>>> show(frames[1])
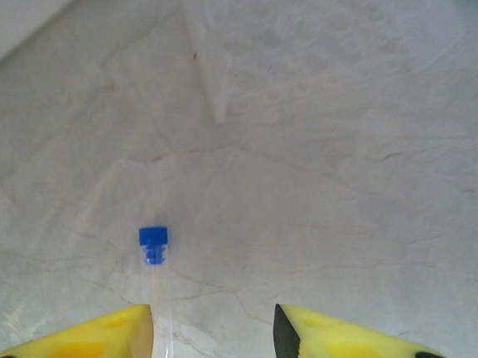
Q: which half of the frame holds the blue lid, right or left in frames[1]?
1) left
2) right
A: 1
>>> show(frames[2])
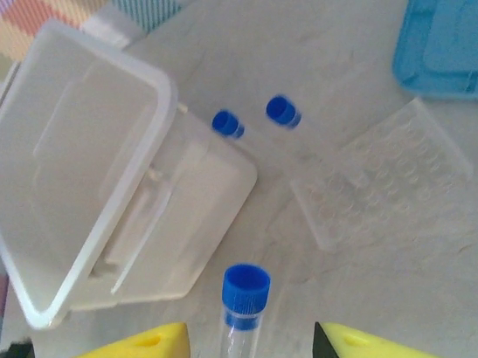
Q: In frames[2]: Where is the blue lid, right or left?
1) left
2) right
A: 2
